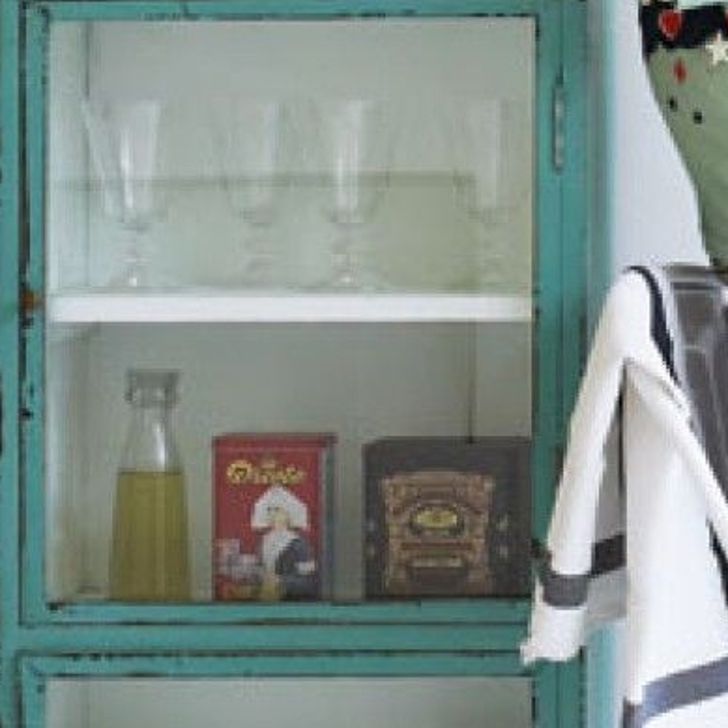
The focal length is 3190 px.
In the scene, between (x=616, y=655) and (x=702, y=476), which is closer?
(x=702, y=476)

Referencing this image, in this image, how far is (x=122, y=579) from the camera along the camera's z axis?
267cm

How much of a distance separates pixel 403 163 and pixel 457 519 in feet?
0.97

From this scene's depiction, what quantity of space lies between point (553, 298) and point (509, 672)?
311mm

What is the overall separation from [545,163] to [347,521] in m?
0.34

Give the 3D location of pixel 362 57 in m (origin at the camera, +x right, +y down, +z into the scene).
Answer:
(0.00, -0.25, 2.64)

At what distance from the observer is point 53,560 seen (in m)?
2.67

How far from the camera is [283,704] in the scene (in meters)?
2.65

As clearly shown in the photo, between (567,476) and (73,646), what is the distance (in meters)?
0.49

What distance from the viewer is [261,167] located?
266 cm

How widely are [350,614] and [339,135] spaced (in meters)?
0.40

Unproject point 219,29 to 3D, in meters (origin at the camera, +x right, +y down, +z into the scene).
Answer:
(-0.12, -0.27, 2.65)

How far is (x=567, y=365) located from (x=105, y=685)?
472mm

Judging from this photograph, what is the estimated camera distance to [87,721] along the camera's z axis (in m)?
2.68

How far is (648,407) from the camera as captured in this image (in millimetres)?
2399

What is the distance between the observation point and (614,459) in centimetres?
252

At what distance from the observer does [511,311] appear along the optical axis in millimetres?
2629

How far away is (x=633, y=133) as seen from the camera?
2923mm

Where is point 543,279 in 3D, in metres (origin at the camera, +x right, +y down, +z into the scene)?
(0.15, -0.07, 2.62)
